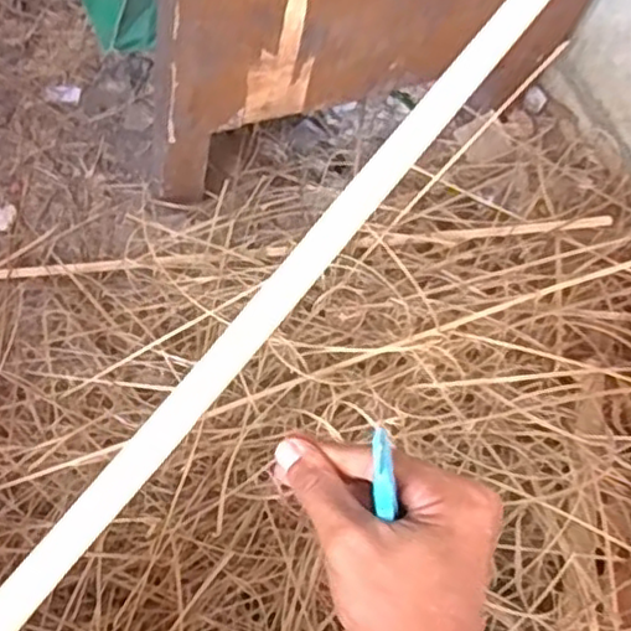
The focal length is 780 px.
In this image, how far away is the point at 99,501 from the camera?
0.380 metres

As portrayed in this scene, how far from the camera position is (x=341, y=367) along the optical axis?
2.527 feet

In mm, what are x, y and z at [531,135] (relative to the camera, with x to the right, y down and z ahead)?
(265, -223, 1102)

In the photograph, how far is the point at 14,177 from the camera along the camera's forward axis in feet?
3.218

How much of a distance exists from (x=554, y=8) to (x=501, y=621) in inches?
27.55

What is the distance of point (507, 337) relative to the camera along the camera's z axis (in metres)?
0.850

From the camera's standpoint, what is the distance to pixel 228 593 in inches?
27.65

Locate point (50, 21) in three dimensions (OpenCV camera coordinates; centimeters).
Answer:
(-37.8, -40.6, 109.5)

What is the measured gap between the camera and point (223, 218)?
2.999ft

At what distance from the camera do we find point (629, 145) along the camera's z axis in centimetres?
104.0

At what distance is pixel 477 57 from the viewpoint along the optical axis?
0.494 metres

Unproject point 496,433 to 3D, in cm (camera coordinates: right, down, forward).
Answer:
(16.6, 11.7, 77.4)

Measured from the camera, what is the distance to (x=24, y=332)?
86.3 centimetres

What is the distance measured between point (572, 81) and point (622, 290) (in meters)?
0.334
